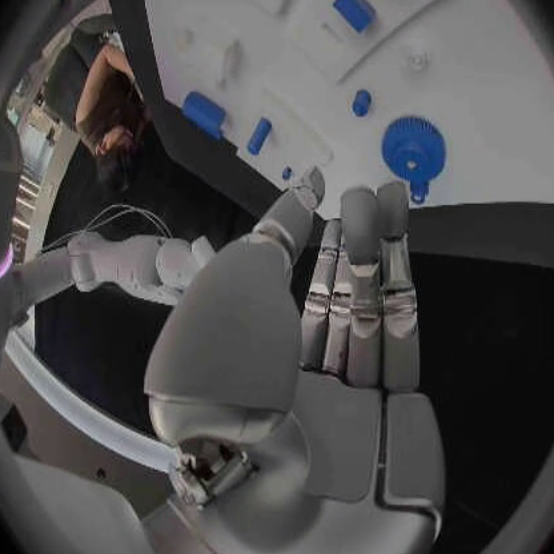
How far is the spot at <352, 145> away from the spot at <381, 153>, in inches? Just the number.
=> 1.3
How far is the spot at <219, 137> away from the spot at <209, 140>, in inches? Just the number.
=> 2.8
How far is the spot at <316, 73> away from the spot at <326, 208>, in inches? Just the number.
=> 8.7
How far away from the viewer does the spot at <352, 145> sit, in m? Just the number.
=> 0.166
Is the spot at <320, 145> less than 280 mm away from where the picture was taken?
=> yep
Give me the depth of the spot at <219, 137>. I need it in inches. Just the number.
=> 10.1
